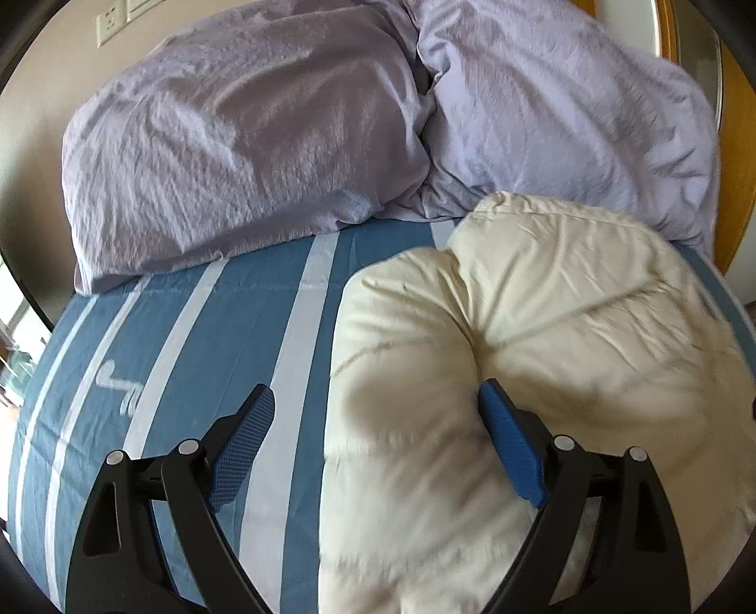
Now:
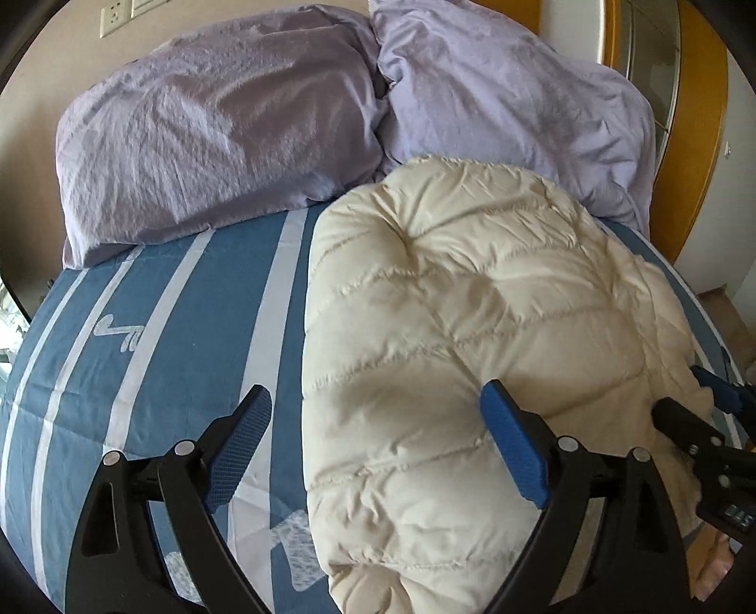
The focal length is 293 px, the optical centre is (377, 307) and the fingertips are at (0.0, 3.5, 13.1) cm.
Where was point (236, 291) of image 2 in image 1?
[244, 352]
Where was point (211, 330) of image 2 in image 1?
[215, 406]
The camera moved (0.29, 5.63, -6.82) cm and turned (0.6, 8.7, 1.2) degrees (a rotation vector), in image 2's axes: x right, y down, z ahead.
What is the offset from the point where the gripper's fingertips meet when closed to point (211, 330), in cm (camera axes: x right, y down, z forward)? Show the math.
Same point in image 1: (215, 406)
Lens distortion: too large to triangulate
Depth ≈ 22.7 cm
Right of the camera ≈ -14.6 cm
Down from the camera ≈ 2.0 cm
From the fingertips = (right, down, depth) − fingertips = (-14.6, 2.0, 22.7) − (0.0, 3.5, 13.1) = (-14.6, -1.5, 9.6) cm
Is that point where the fingertips would close? no
